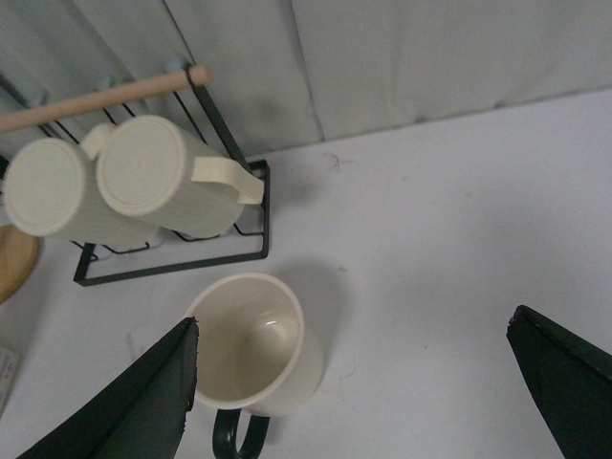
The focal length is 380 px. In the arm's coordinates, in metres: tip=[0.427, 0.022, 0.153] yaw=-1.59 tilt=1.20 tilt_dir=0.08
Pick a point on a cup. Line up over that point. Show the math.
Cup: at (260, 354)
Where the gripper would land: (388, 454)
Gap right in the picture ≈ -0.103 m
Gap up in the picture ≈ 0.080 m
Picture right, in the arm's axes = (cos(yaw), sin(yaw)) = (cos(-1.59), sin(-1.59)) = (-0.019, -1.000)
Picture up, in the arm's axes = (-sin(yaw), cos(yaw)) = (1.000, -0.019)
Move = gap right × picture right + gap up × picture up = -0.103 × (-0.019, -1.000) + 0.080 × (1.000, -0.019) = (0.082, 0.101) m
New position = tip + move = (0.427, 0.022) + (0.082, 0.101) = (0.509, 0.123) m
Length of the move = √(0.082² + 0.101²) = 0.130 m
Already lined up (within 0.02 m)? 0.130 ≥ 0.02, so no
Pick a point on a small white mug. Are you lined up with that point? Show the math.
Small white mug: at (54, 200)
Where the gripper would land: (388, 454)
Gap right in the picture ≈ -0.214 m
Gap up in the picture ≈ 0.143 m
Picture right, in the arm's axes = (cos(yaw), sin(yaw)) = (cos(-1.59), sin(-1.59)) = (-0.019, -1.000)
Picture up, in the arm's axes = (-sin(yaw), cos(yaw)) = (1.000, -0.019)
Move = gap right × picture right + gap up × picture up = -0.214 × (-0.019, -1.000) + 0.143 × (1.000, -0.019) = (0.147, 0.211) m
New position = tip + move = (0.427, 0.022) + (0.147, 0.211) = (0.574, 0.233) m
Length of the move = √(0.147² + 0.211²) = 0.257 m
Lined up (within 0.02 m)? 0.257 ≥ 0.02, so no
